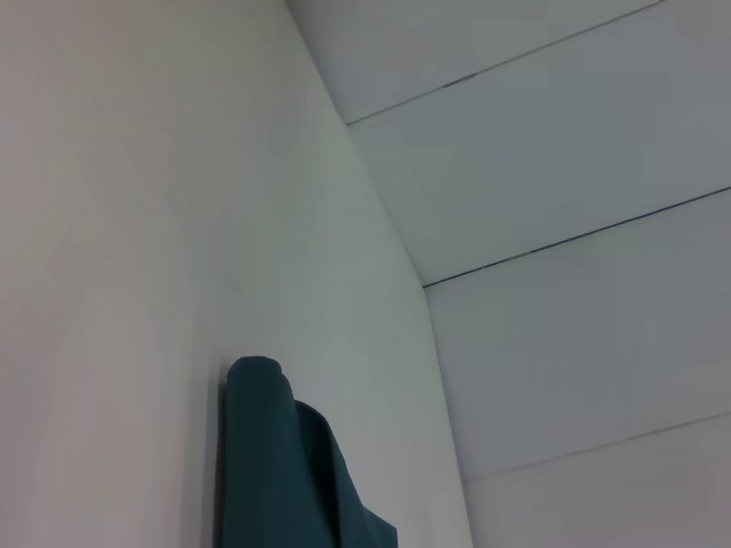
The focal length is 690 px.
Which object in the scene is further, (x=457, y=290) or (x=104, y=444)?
(x=457, y=290)

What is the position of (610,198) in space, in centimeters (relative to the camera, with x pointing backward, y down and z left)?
(-114.4, -13.2, -41.2)

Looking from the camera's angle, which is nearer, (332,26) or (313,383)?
(313,383)

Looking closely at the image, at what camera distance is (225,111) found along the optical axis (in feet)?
1.697

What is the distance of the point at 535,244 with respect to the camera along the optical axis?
3.938 feet

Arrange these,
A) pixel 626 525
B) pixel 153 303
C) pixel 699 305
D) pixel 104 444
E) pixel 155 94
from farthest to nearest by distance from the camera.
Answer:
pixel 699 305 > pixel 626 525 > pixel 155 94 > pixel 153 303 > pixel 104 444

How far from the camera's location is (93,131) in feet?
1.058

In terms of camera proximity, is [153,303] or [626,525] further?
[626,525]

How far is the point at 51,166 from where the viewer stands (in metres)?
0.283

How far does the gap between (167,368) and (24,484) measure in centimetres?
10.6

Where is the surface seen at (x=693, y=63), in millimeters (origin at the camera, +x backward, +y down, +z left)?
(-994, -305, -475)

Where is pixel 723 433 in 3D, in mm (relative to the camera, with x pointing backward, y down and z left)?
(-893, 197, -465)

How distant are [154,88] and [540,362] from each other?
2.648 feet

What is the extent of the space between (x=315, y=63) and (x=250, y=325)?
583 millimetres

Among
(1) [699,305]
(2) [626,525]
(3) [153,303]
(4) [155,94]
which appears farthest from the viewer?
(1) [699,305]

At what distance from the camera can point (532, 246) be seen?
3.945ft

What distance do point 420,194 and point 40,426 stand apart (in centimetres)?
91.2

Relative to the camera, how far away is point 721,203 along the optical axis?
3.728 feet

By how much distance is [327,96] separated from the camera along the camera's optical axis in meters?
0.926

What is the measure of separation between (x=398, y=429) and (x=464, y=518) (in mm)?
285

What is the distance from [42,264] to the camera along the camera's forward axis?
257 mm

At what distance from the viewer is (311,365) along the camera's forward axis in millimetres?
515

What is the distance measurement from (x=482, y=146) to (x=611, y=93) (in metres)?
0.194
